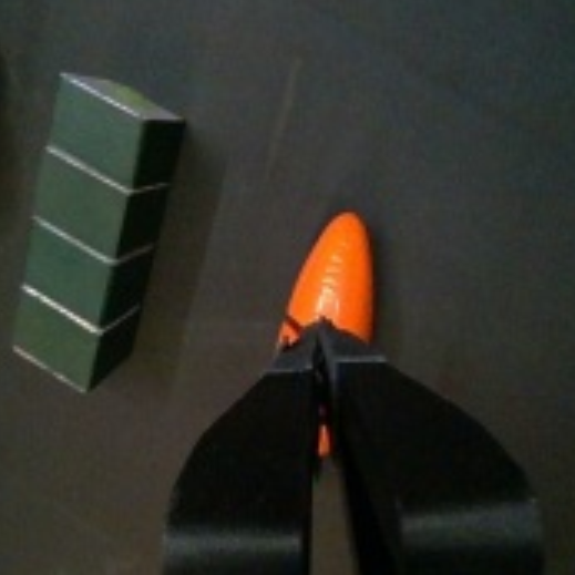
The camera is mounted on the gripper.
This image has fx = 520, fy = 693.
The depth of the dark green block seen at (94, 230) is 19 centimeters.
The depth of point (540, 78) is 19 centimeters.
Measured from the camera, point (453, 171) is 20 centimeters away.
Between point (430, 61) and point (440, 440), the one that comes first in depth is point (440, 440).
The depth of point (353, 114) is 20 centimeters.
For point (211, 570) versus point (533, 274), the deeper object is point (533, 274).
